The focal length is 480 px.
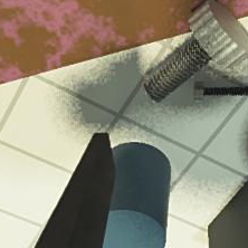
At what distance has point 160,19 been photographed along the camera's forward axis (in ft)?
0.687

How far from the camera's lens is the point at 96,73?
0.232 m

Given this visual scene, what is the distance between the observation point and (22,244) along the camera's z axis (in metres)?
0.312

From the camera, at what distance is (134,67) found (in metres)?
0.227

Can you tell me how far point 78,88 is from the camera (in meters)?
0.239

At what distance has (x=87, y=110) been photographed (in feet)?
0.807

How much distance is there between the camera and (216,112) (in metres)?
0.237

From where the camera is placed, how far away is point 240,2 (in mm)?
199
